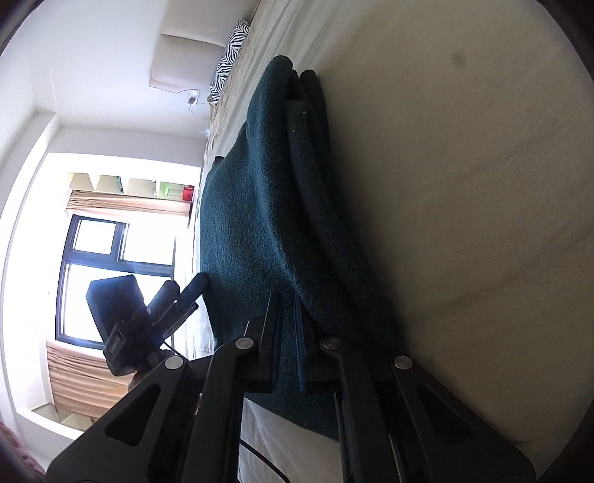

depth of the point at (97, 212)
2.07 m
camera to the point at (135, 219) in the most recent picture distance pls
2.37 m
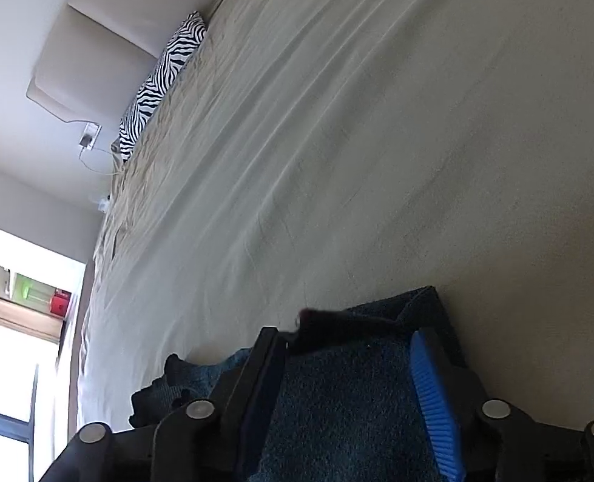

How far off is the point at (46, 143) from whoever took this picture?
1.73 m
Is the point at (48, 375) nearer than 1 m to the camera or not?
No
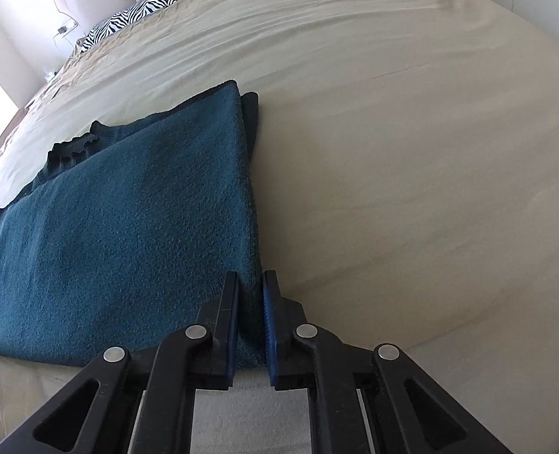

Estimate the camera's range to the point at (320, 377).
0.06 m
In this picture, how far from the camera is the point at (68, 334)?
0.14 m
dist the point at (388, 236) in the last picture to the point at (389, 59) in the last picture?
0.20 m
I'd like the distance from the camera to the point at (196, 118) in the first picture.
1.93 m
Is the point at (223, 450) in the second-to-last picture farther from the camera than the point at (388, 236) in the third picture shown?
No
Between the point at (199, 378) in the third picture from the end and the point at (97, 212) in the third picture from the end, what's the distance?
3.13 m
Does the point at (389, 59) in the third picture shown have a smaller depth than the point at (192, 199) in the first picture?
Yes
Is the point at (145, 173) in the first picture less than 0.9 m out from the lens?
No
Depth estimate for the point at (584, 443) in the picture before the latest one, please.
0.05 m
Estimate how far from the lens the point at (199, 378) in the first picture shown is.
0.07 m
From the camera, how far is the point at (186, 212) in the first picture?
2.62 m
